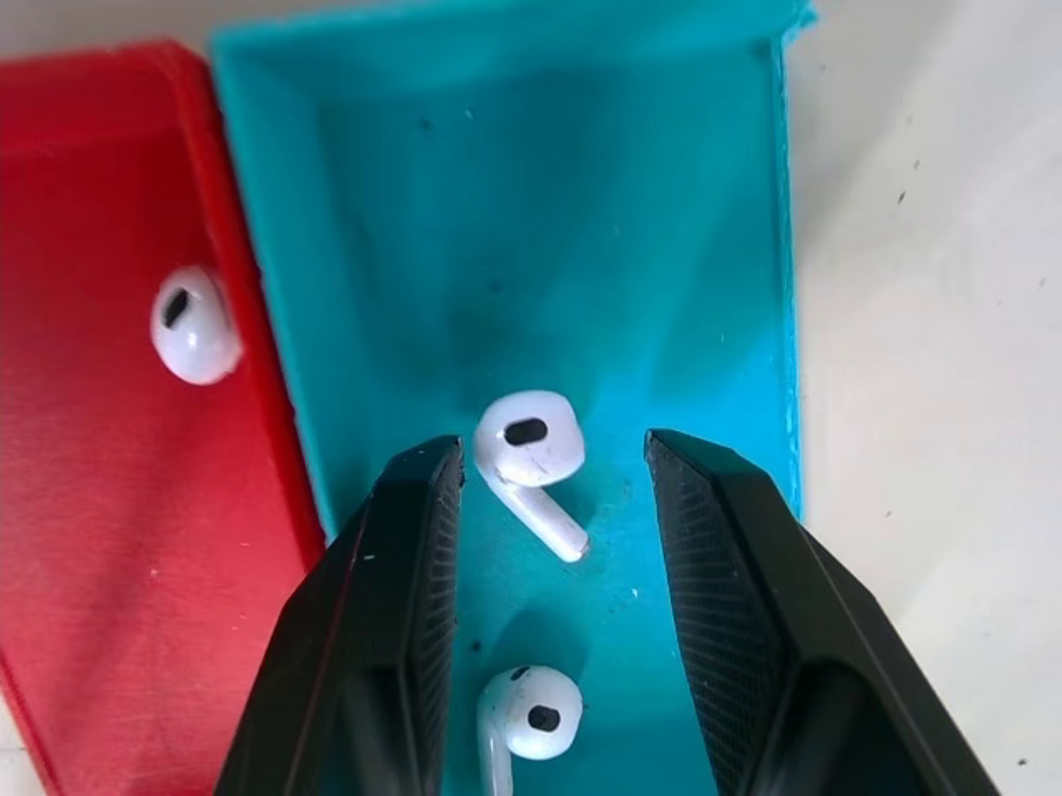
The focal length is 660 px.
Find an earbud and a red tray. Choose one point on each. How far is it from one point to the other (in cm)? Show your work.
Earbud: pixel (528, 453), depth ≈ 9.6 cm
Red tray: pixel (83, 549), depth ≈ 11.4 cm
Gap across the image ≈ 8.0 cm
Depth gap = 11.4 - 9.6 = 1.8 cm
Straight-line distance = √(gap across the image² + depth gap²) = √(8.0² + 1.8²) = 8.2 cm
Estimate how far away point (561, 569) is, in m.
0.120
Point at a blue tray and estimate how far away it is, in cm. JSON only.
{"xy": [664, 218], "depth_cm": 10.6}
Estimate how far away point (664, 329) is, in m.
0.111
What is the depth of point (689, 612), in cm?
8.2
